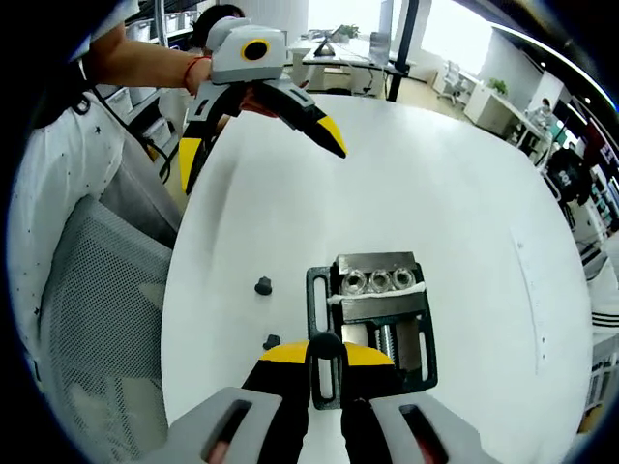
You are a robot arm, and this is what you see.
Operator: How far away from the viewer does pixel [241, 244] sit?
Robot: 9.2 inches
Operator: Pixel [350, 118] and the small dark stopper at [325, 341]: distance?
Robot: 17.4 inches
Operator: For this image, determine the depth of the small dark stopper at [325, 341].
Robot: 3.9 inches
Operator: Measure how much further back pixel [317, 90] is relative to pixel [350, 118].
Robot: 59.1 inches
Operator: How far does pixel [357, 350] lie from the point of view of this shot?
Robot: 3.6 inches
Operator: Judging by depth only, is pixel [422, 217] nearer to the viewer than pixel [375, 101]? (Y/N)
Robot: Y
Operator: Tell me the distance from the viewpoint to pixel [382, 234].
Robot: 9.8 inches
